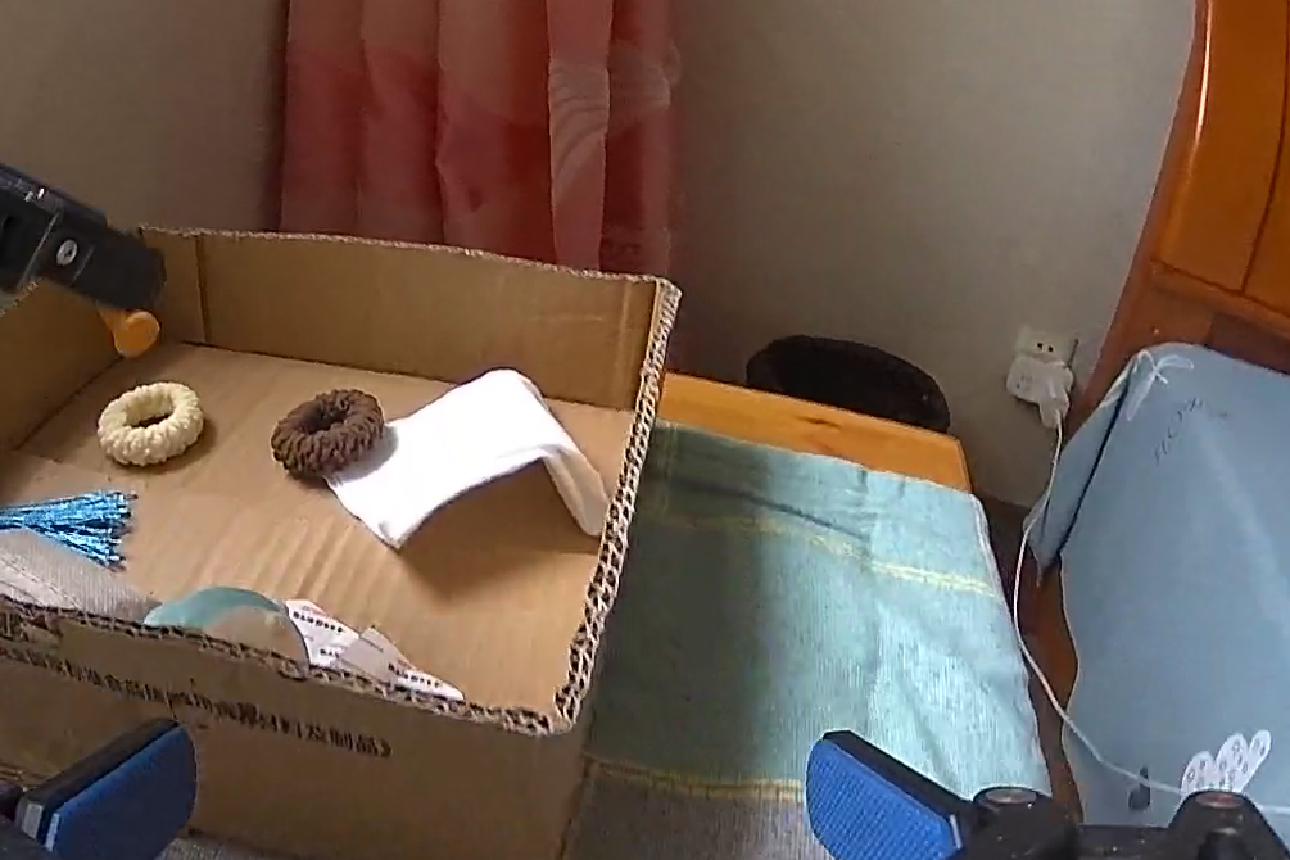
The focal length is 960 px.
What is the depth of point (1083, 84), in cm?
93.6
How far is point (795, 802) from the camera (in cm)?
26.4
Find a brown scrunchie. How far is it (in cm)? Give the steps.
Location: (333, 428)
Edges: (278, 462), (378, 403)
Apparent size = √((378 − 278)² + (462 − 403)²) = 116 px
Real size ≈ 4.5 cm
Depth = focal length × real size ÷ apparent size = 960 × 4.5 ÷ 116 = 37.2 cm
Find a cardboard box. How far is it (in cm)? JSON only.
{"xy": [340, 769], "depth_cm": 20.7}
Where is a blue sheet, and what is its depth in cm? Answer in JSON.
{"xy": [1217, 526], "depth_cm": 65.8}
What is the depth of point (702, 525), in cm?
37.2
